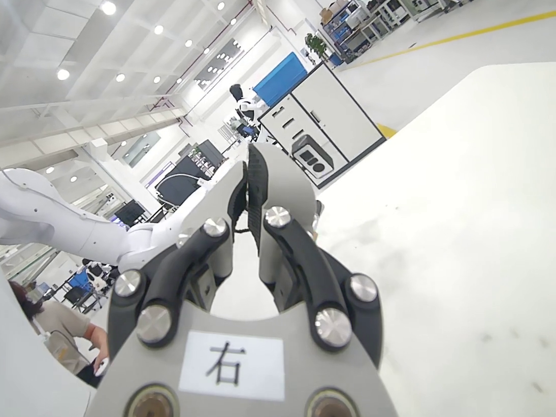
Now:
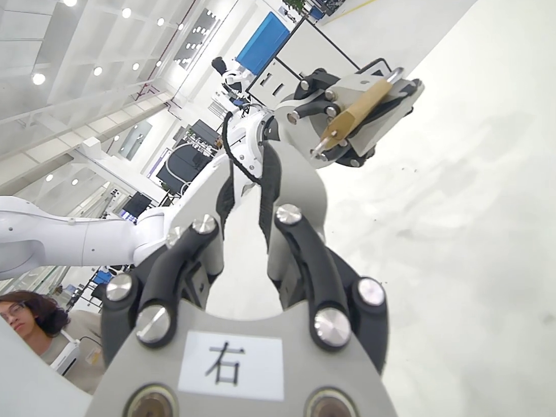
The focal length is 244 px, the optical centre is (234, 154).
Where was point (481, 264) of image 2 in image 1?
[438, 291]
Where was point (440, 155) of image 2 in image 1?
[419, 198]
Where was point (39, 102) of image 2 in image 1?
[58, 96]
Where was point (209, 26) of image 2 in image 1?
[233, 54]
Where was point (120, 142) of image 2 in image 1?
[126, 148]
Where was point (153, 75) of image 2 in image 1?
[171, 91]
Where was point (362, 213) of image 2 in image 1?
[345, 241]
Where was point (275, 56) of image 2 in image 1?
[291, 92]
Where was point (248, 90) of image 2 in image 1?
[260, 119]
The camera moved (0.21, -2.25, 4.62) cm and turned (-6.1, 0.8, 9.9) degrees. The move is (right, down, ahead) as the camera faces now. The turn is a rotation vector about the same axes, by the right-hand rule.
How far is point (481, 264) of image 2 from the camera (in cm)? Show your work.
Match in image 1: (438, 291)
Lens distortion: too large to triangulate
Estimated depth: about 20.3 cm
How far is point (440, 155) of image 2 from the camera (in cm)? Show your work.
Match in image 1: (419, 198)
Lens distortion: too large to triangulate
Estimated depth: about 31.7 cm
